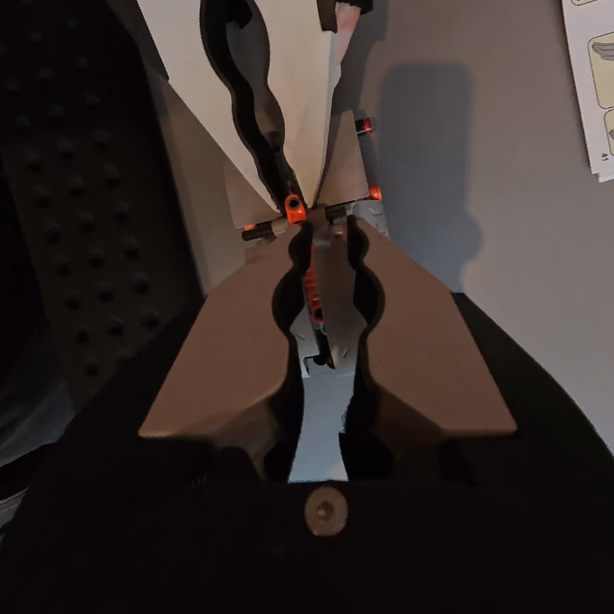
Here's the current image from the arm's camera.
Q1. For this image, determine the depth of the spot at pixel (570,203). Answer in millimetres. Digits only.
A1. 181

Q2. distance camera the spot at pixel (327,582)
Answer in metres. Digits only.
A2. 0.049

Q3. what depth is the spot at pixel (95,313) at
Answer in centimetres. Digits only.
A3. 23.7

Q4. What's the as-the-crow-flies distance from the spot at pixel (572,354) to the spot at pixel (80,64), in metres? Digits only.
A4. 0.324

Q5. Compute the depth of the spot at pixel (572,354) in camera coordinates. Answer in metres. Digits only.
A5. 0.200

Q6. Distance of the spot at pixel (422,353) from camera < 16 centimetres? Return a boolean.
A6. True

